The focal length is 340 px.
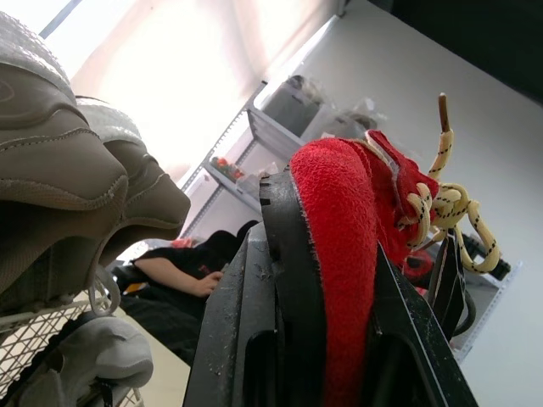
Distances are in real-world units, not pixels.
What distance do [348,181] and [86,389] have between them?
213 millimetres

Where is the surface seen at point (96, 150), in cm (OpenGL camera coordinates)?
(-7.3, 2.1, -13.6)

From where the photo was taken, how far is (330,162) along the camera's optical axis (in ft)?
0.24

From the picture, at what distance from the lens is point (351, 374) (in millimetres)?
58

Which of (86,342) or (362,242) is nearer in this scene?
(362,242)

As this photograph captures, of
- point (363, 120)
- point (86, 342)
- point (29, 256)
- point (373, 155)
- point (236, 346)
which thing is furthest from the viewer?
point (363, 120)

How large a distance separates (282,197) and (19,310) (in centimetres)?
18.8

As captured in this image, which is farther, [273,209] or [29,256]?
[29,256]

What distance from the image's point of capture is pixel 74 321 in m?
0.22

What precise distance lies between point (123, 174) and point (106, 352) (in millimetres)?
125

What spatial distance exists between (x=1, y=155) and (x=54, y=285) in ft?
0.34

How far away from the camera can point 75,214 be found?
14.0cm

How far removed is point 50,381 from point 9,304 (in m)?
0.05

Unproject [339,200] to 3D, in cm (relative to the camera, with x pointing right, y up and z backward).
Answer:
(1.3, 0.0, -6.5)

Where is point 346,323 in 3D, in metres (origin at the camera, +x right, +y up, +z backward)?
(0.013, -0.021, -0.057)

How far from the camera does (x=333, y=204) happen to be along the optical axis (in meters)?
0.06

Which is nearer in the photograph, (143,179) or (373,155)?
(373,155)

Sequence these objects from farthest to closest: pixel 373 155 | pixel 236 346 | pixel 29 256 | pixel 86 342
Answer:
pixel 86 342 → pixel 29 256 → pixel 373 155 → pixel 236 346

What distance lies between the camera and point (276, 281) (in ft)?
0.20

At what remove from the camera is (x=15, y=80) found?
0.13 metres

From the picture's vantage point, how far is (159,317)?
2.834 ft

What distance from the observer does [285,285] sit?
6.0cm
